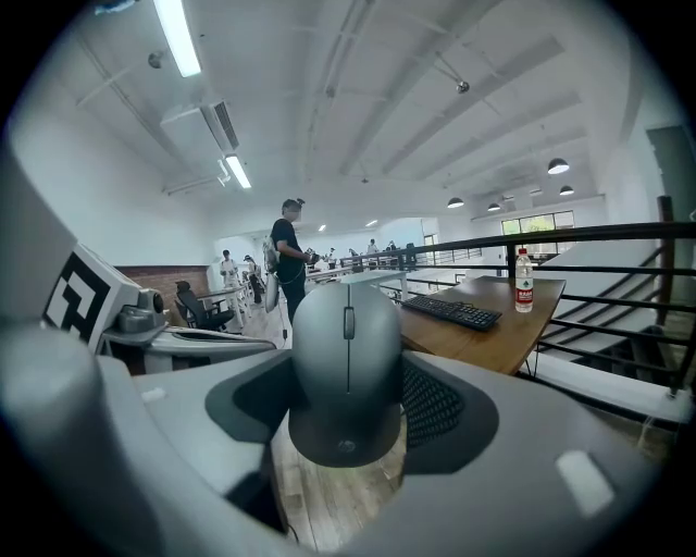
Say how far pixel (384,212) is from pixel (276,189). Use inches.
126.2in.

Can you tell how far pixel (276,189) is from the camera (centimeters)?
393.9cm.

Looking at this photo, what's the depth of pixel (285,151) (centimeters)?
280.7cm.

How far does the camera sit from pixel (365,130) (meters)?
2.715m.

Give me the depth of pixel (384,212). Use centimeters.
493.0cm.

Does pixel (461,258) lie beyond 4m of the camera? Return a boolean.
True

